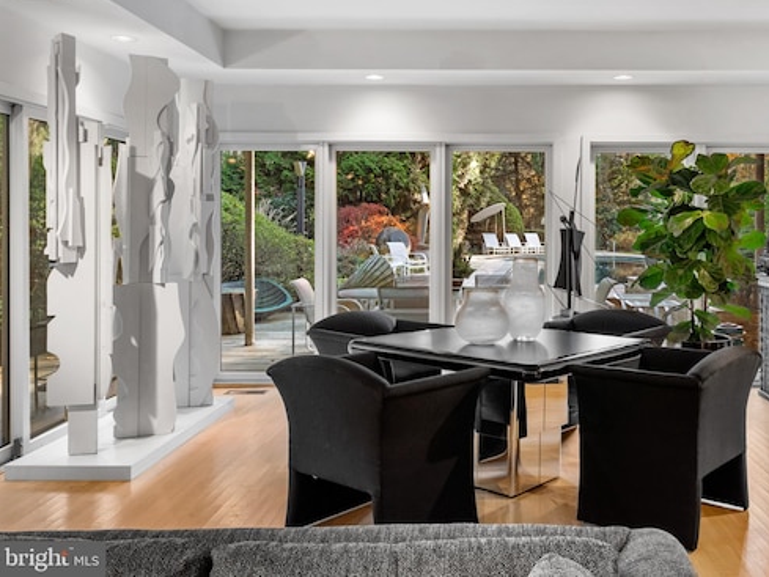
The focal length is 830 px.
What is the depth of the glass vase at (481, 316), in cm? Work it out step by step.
Edges: (481, 288), (481, 344)
Physical span ~ 26.2 cm
Span in pixels = 344 - 288 = 56 px
Distance from the camera = focal length * physical span / span in pixels = 830 * 26.2 / 56 = 388.3 cm
